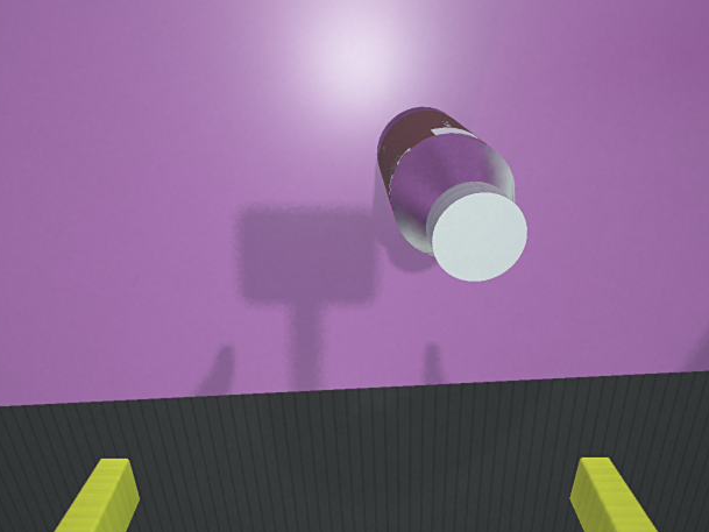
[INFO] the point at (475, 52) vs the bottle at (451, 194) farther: point at (475, 52)
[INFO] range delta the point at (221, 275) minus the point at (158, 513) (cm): -124
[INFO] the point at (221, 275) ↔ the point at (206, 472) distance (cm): 136
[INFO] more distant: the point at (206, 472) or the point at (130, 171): point at (206, 472)
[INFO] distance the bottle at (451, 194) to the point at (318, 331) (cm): 18
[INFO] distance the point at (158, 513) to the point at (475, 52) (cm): 167
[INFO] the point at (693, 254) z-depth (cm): 32
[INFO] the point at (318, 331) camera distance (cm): 33
